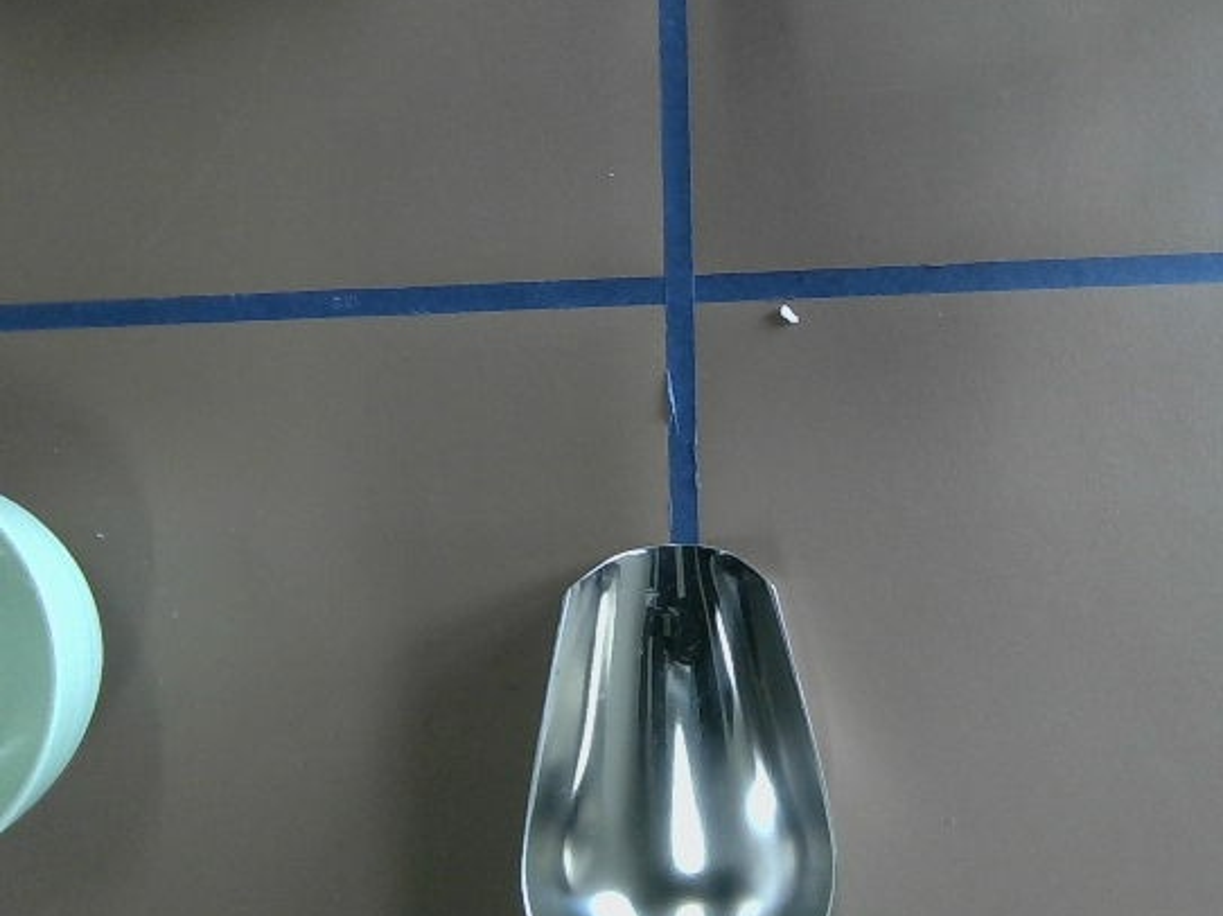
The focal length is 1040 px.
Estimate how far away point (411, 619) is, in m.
0.370
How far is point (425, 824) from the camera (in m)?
0.368
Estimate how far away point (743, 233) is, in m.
0.365
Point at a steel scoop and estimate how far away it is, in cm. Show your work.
Pixel: (680, 829)
Opposite edges: (535, 771), (820, 771)
Size in the image = 820 − 535 = 285 px
Actual size ≈ 9.1 cm
Distance = focal length × actual size / size in the image = 1040 × 9.1 / 285 = 33.2 cm
